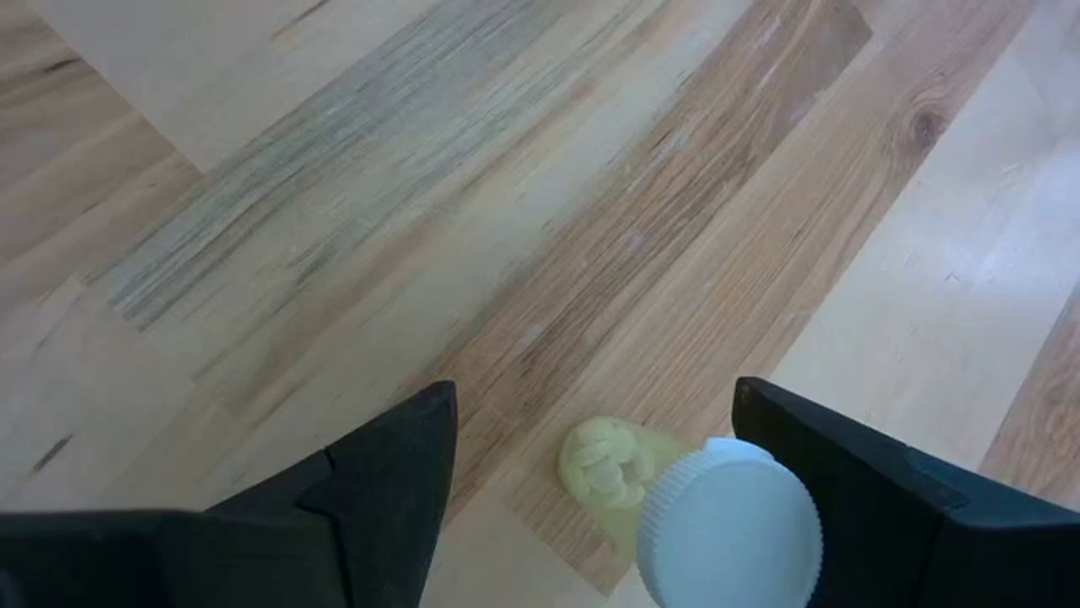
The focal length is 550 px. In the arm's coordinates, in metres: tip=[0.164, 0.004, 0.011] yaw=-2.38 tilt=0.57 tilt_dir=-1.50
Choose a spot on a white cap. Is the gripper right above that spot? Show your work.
White cap: pixel (728, 524)
Spot straight below the gripper: (550, 396)
Offset right in the image ≈ -0.005 m (as if seen from straight overhead; perspective puts the point's pixel right of the landing spot)
Offset up in the image ≈ -0.011 m
Image right, in the arm's axes = (cos(yaw), sin(yaw)) = (cos(-2.38), sin(-2.38)) = (-0.724, -0.690)
Image up, in the arm's axes = (-sin(yaw), cos(yaw)) = (0.690, -0.724)
Move = offset right · image right + offset up · image up = -0.005 · (-0.724, -0.690) + (-0.011) · (0.690, -0.724) = (-0.004, 0.011) m
New position = tip + move = (0.164, 0.004) + (-0.004, 0.011) = (0.160, 0.015) m
Distance to move = √((-0.004)² + 0.011²) = 0.012 m
Lined up (within 0.02 m)? 0.012 < 0.02, so yes
